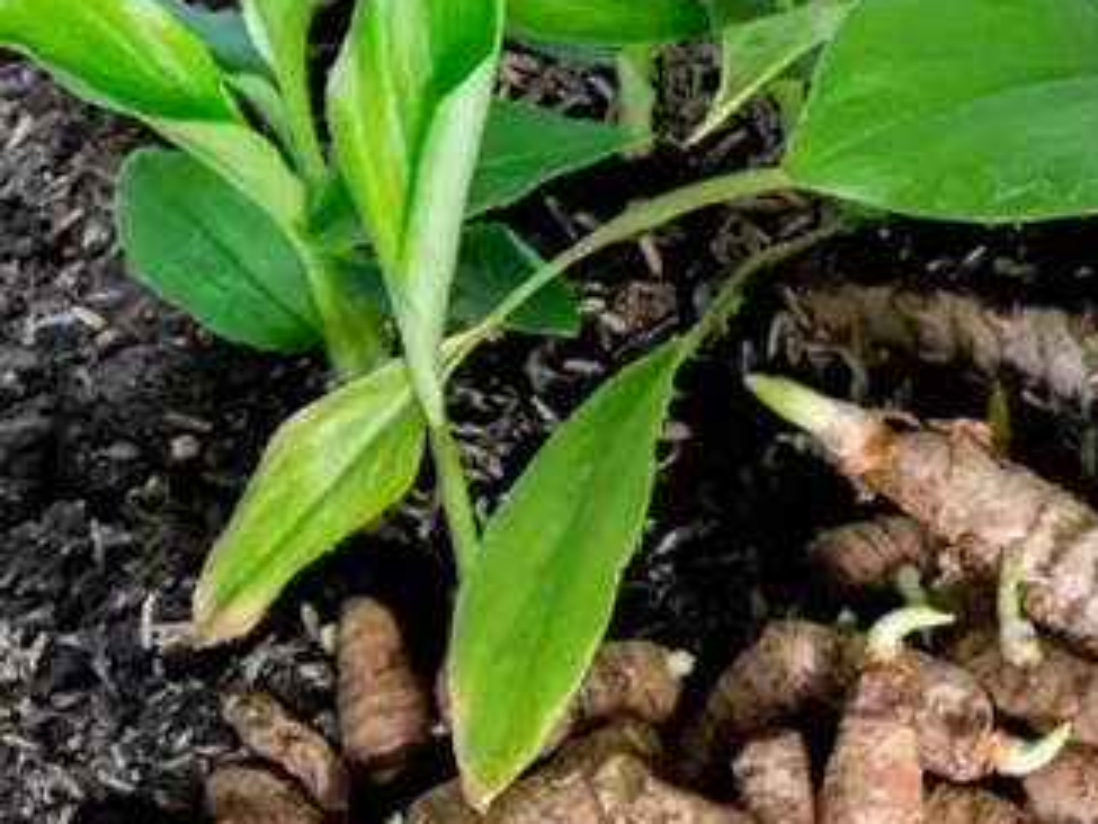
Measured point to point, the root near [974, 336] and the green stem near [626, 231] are ten centimetres apart.
